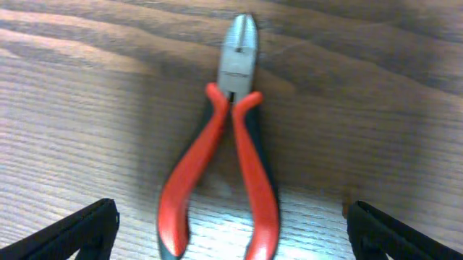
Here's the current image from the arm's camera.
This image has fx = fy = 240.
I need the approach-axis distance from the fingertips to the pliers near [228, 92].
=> Approximately 0.018 metres
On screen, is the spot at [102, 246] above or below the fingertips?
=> Below
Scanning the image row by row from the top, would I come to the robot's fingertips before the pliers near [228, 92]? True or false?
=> False
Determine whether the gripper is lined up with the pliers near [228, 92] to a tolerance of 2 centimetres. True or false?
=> False
